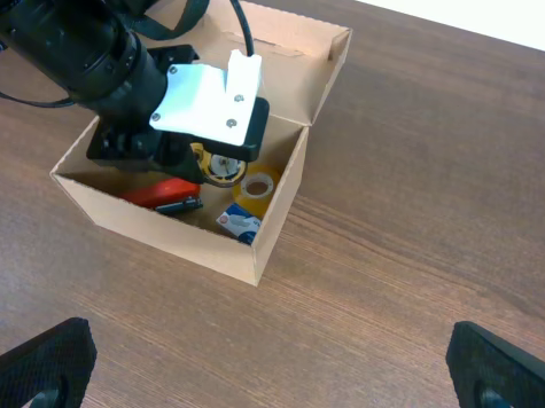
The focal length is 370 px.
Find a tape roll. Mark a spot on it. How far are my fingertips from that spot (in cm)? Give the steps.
Where the fingertips would meet: pixel (271, 337), depth ≈ 9.5 cm
Tape roll: pixel (254, 191), depth ≈ 41.2 cm
Forward = object depth − fingertip depth = 41.2 − 9.5 = 31.7 cm
Right of the fingertips ≈ -1.9 cm
Down from the fingertips ≈ -4.4 cm
Total distance = √(forward² + right² + down²) = √(31.7² + (-1.9)² + (-4.4)²) = 32.1 cm
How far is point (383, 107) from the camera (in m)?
0.496
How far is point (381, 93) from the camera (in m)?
0.508
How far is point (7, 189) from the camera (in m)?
0.426
